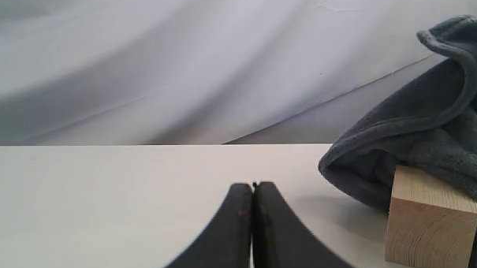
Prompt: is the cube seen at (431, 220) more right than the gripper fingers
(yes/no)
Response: Yes.

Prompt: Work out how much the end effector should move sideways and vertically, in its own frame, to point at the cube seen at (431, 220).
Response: Right by 0.125 m, down by 0.088 m.

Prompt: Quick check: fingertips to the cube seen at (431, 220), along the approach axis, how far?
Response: 0.131 m.

